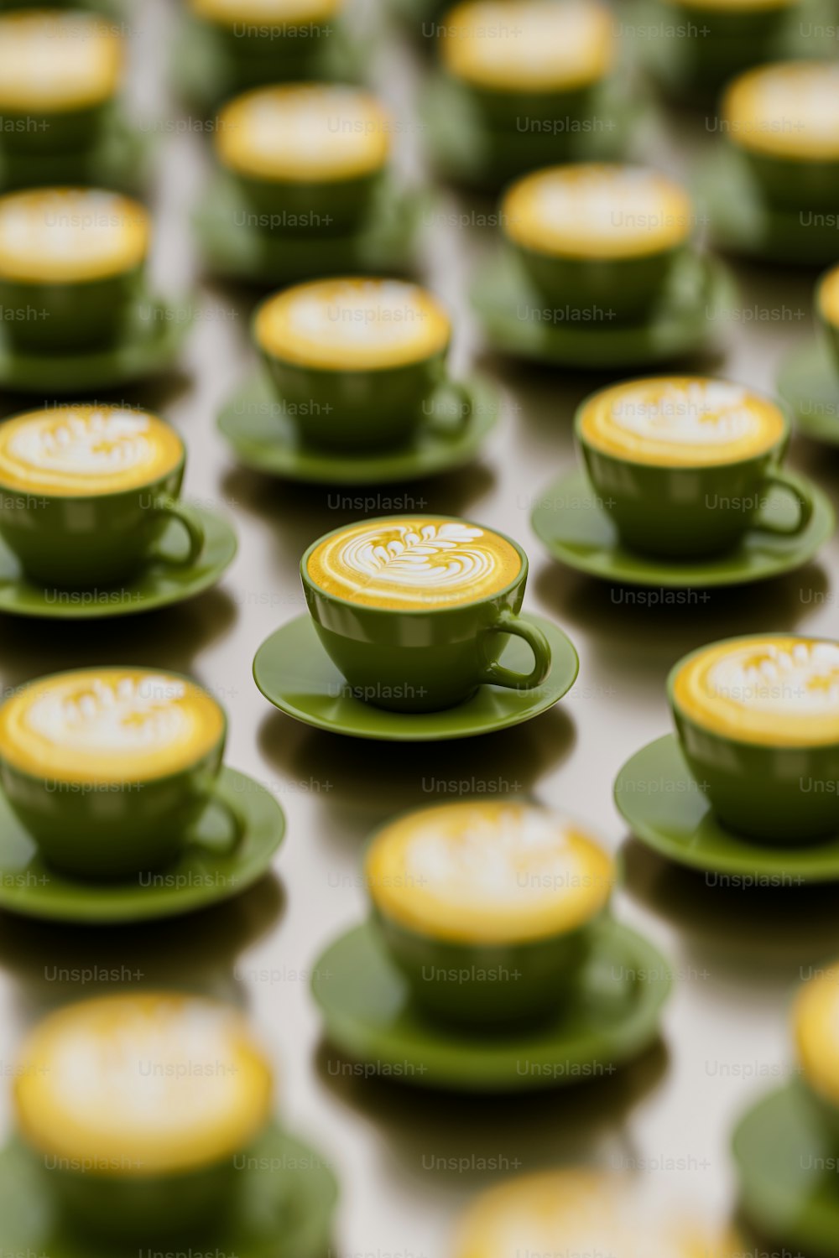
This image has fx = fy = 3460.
Grasp planning: width of the cup handle at 534,644? Reply in plain English. The cup handle at 534,644 is approximately 3 cm in width.
What is the maximum extent of the espresso drink at 141,1084? Reply in plain English. End to end, the espresso drink at 141,1084 spans about 9 cm.
Before I go further, how long is the cup rim at 413,610? Reply in plain English. The object referred to as the cup rim at 413,610 is roughly 10 cm long.
Compute the real length of the green ceramic saucer at 486,1057. Reply in plain English. In real life, the green ceramic saucer at 486,1057 is about 13 cm long.
How far away does the espresso drink at 141,1084 sit from the point where this was shot? Reply in plain English. The camera depth at the espresso drink at 141,1084 is 123 cm.
Let me know the length of the leaf-shaped latte art at 414,563. Reply in plain English. The object referred to as the leaf-shaped latte art at 414,563 is roughly 9 cm long.
